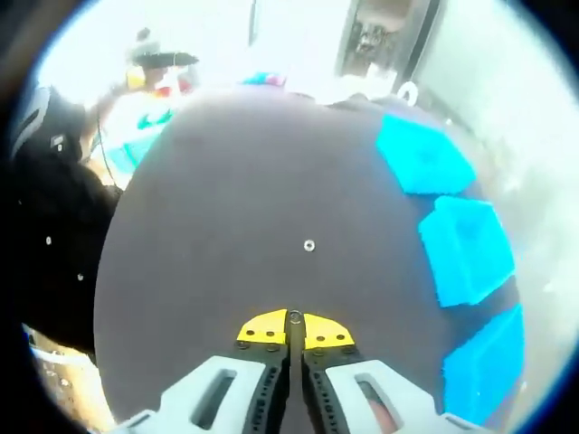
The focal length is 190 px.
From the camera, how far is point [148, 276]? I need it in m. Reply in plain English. That's 0.139 meters.
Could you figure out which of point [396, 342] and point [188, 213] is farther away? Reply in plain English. Point [188, 213].
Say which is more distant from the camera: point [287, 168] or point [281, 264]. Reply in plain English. Point [287, 168] is deeper.
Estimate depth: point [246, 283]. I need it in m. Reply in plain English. It's 0.155 meters away.
